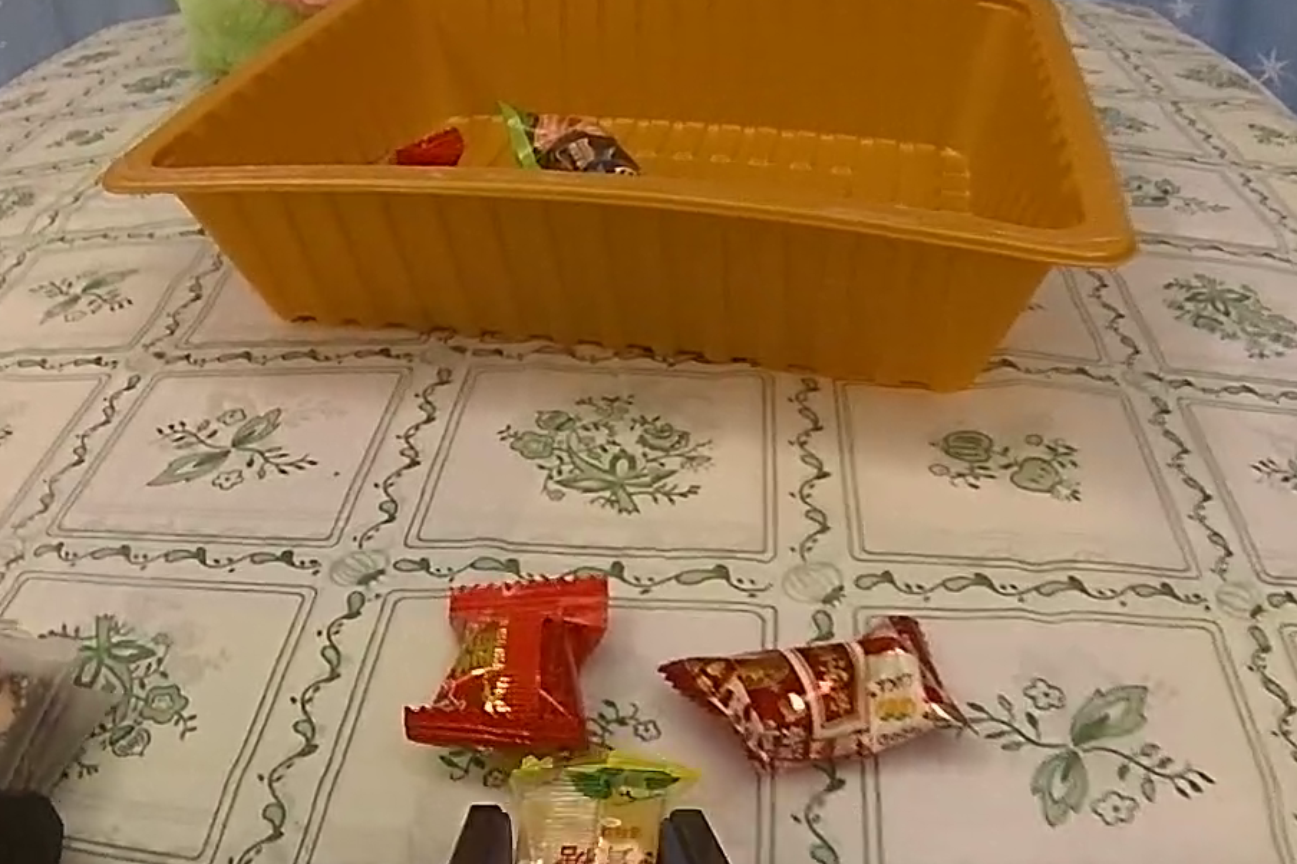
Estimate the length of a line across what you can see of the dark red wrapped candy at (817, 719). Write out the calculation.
Physical size ≈ 2.2 cm
Opposite edges: (802, 644), (827, 765)
Apparent size = √((827 - 802)² + (765 - 644)²) = 124 px
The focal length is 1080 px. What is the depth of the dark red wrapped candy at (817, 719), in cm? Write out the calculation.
Distance from the camera = focal length · physical size / apparent size = 1080 · 2.2 / 124 = 19.2 cm
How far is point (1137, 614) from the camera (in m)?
0.210
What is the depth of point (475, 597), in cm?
20.9
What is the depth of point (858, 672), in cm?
18.8
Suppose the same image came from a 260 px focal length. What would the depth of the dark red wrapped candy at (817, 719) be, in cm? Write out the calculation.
Distance from the camera = focal length · physical size / apparent size = 260 · 2.2 / 124 = 4.6 cm
